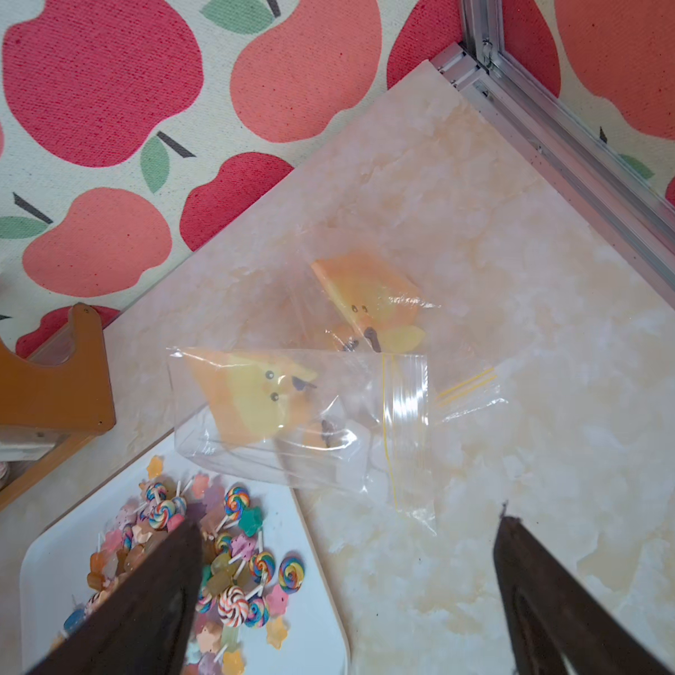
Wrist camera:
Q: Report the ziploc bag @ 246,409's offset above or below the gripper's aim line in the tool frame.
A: Down by 10.6 centimeters
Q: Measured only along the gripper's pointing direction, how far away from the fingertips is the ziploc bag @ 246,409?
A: 18.4 centimeters
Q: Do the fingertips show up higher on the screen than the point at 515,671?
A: Yes
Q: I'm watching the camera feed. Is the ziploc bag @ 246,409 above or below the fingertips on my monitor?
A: Above
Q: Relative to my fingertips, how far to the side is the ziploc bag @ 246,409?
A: Left by 8.2 centimeters
